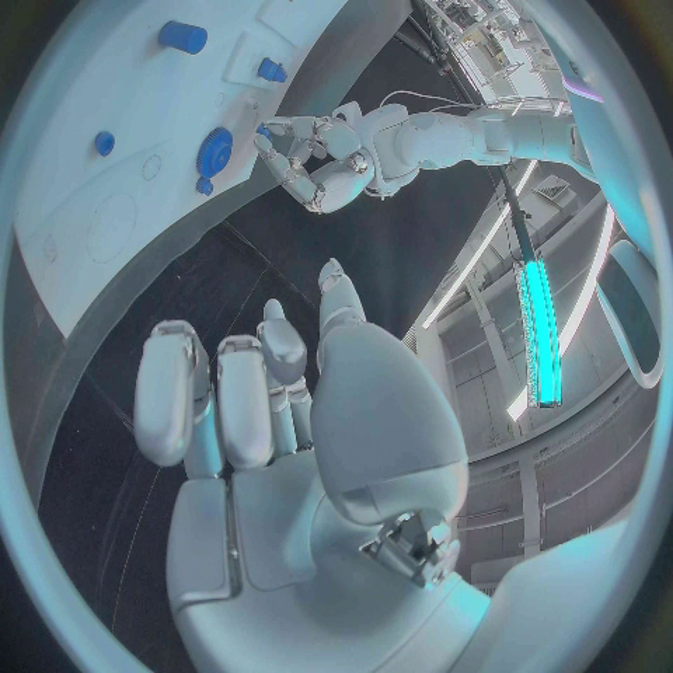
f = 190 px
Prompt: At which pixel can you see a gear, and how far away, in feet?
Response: x=213, y=147, 0.6 feet

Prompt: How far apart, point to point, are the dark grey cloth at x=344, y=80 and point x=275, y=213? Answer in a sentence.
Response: I don't see any dark grey cloth in this image.

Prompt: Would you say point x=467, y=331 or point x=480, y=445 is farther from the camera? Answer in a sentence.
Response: Of the two, point x=467, y=331 and point x=480, y=445, the farther is point x=467, y=331.

